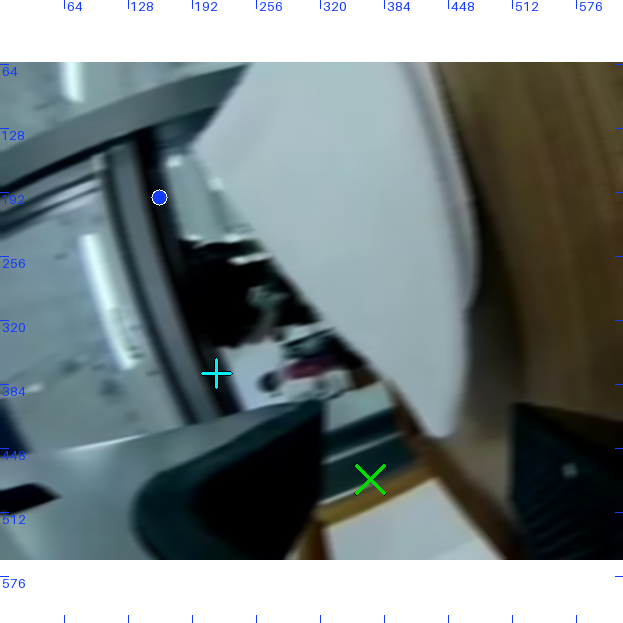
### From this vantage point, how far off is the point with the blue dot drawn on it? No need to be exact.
712 millimetres

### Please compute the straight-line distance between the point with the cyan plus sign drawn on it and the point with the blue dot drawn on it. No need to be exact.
412 millimetres

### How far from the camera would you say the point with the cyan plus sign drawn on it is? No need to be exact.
801 millimetres

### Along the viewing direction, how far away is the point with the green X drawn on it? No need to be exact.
778 millimetres

